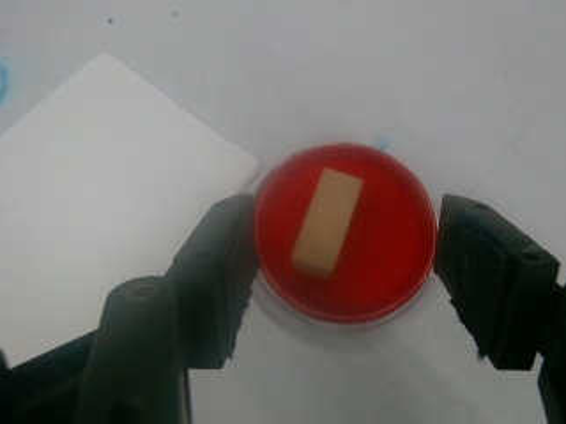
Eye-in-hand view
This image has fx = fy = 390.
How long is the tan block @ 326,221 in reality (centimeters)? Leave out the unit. 3.8
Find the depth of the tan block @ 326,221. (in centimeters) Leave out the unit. 13.3
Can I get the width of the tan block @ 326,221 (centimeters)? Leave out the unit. 1.6
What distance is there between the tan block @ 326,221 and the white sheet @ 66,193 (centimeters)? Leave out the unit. 12.2
